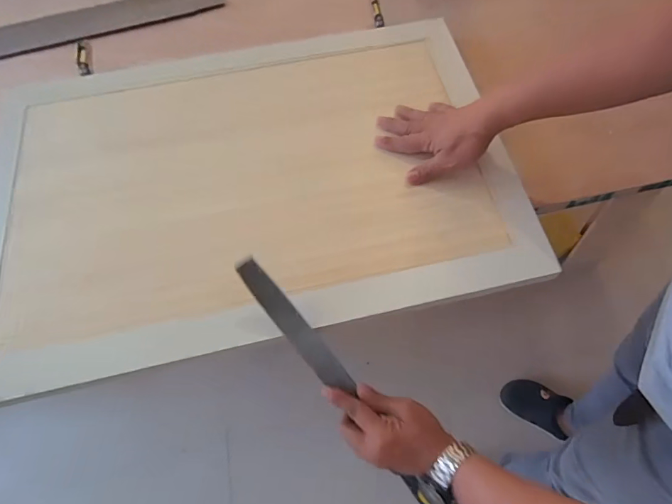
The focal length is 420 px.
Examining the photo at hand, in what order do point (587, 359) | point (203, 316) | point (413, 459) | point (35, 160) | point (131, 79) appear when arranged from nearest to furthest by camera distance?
point (413, 459) < point (203, 316) < point (35, 160) < point (131, 79) < point (587, 359)

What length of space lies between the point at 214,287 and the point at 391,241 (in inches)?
8.32

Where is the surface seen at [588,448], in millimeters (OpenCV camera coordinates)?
(397, 308, 607)

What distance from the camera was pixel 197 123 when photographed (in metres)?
0.615

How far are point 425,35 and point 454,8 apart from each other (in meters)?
0.130

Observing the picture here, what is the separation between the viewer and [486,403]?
3.764 feet

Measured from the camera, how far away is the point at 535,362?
1116 millimetres

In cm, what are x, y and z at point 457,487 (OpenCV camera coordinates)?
(12.5, 24.0, 40.6)

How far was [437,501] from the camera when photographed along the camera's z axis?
0.428 m

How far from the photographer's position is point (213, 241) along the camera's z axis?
52.6 centimetres

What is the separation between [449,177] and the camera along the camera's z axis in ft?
1.744

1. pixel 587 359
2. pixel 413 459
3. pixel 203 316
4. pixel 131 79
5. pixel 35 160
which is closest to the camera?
pixel 413 459

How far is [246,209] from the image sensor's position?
1.785 feet

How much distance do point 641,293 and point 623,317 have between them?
8.6 cm

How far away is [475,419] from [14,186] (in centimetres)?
114.0

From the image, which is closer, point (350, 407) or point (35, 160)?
point (350, 407)

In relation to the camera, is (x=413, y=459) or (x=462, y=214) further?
(x=462, y=214)

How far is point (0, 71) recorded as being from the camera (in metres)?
0.746

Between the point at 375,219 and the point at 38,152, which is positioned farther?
the point at 38,152

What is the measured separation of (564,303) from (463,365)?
0.332 meters

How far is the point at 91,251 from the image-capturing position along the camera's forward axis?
0.537 m

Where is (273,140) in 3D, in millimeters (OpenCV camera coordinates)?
(-82, -154, 599)

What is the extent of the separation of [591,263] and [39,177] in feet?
4.187
